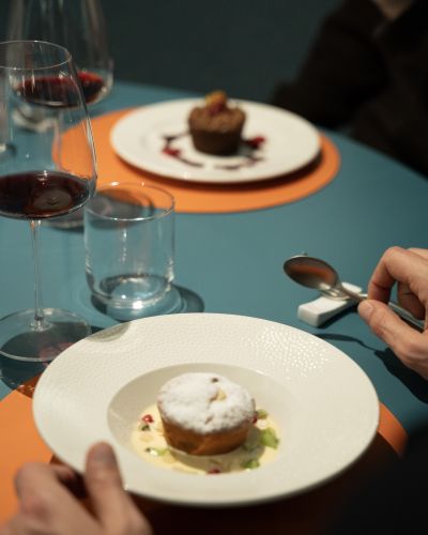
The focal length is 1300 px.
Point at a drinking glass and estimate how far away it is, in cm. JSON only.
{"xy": [132, 250], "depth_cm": 126.2}
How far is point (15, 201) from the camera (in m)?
1.094
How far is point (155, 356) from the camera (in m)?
1.063
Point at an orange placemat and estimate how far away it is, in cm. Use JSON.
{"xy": [218, 192], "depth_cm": 146.5}
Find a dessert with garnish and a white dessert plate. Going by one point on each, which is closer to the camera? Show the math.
Dessert with garnish: pixel (204, 427), depth ≈ 97.1 cm
White dessert plate: pixel (226, 349), depth ≈ 107.5 cm
Compare the depths: 97.1 < 107.5
Answer: dessert with garnish
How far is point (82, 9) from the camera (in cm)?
139.3
